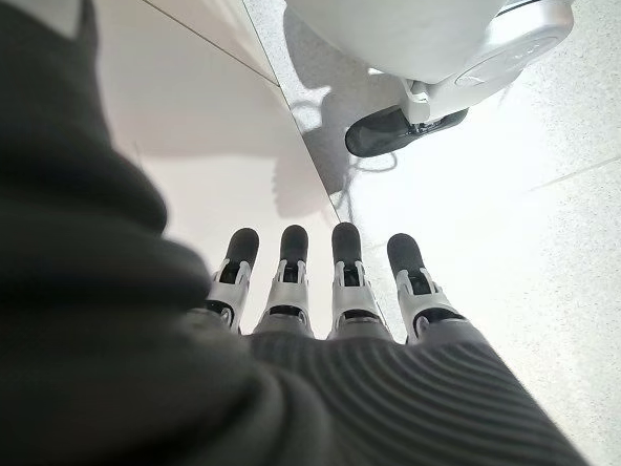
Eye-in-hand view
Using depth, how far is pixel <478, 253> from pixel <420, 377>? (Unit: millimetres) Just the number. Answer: 516
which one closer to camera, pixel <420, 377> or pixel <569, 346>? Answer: pixel <420, 377>
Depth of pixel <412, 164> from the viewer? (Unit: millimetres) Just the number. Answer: 518
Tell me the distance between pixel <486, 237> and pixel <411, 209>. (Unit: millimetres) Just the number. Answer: 121
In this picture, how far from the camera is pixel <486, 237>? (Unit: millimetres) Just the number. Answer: 510
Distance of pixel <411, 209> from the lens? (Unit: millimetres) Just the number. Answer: 529
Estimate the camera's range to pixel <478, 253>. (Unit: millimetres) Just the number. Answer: 515
